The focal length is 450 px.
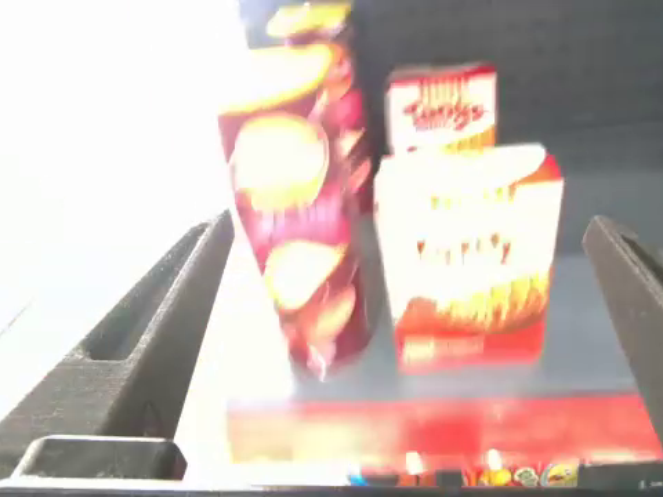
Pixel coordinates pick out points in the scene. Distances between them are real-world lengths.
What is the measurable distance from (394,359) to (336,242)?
0.106m

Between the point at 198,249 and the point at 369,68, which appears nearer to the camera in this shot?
the point at 198,249

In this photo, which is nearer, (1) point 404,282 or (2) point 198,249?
(2) point 198,249

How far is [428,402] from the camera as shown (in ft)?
0.946

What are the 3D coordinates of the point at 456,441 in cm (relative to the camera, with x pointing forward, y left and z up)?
(28.7, -8.2, -12.6)

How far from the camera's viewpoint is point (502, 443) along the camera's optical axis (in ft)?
0.920

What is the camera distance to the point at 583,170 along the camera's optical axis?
488 mm

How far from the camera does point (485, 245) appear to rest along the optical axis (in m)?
0.245

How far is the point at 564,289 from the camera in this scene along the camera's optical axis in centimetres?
34.5

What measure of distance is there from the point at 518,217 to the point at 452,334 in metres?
0.093

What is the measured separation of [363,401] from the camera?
29.8cm

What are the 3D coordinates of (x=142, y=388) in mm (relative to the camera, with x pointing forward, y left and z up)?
(79, 32, -24)

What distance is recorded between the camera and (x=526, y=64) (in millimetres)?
440

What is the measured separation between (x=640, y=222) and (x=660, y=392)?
39.2 centimetres

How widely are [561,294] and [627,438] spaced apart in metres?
0.113

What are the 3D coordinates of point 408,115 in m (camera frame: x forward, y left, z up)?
(0.399, -0.069, 0.119)

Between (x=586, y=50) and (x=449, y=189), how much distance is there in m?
0.319

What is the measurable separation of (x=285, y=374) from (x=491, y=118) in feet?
0.932

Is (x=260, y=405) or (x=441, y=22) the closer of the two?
(x=260, y=405)

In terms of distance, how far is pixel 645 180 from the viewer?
460mm

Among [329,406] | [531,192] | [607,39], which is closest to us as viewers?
[531,192]

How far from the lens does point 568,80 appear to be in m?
0.444

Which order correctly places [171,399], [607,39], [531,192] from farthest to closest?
[607,39]
[531,192]
[171,399]
